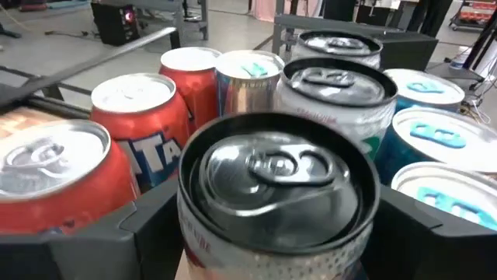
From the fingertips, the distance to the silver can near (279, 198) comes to 45 millimetres.
